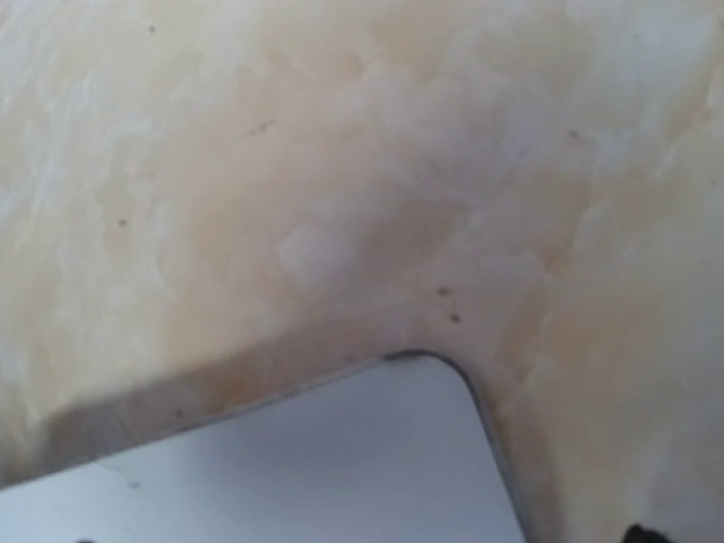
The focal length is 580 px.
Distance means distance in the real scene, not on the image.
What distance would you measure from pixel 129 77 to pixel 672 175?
6.16 inches

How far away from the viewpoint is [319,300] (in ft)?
0.436

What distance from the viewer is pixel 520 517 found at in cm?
10.7

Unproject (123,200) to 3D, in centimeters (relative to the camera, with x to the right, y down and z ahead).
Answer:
(-7.0, -2.1, 16.5)

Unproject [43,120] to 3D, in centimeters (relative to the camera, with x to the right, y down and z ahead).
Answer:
(-11.3, -5.5, 19.0)

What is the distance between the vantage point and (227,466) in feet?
0.433

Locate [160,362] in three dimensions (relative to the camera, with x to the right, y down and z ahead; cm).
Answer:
(-5.4, 2.5, 15.2)

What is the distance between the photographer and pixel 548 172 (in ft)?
0.372

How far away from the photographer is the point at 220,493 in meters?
0.132

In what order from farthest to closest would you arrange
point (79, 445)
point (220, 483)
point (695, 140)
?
point (79, 445) > point (220, 483) > point (695, 140)

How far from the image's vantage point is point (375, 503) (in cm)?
11.3

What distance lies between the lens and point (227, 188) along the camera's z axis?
14.8 centimetres

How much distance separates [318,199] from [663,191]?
76 mm

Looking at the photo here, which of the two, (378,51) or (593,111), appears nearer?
(593,111)

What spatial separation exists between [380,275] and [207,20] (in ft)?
0.313

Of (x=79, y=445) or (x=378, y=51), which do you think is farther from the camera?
(x=79, y=445)

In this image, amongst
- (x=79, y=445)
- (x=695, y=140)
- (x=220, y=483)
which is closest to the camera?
(x=695, y=140)

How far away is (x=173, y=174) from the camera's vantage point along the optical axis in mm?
157

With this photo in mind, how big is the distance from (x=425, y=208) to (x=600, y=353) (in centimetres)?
4.7

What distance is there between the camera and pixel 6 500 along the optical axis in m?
0.173

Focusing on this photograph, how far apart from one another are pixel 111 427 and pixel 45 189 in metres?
0.086

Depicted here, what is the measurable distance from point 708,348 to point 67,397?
6.84 inches

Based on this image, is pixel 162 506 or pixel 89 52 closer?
pixel 162 506
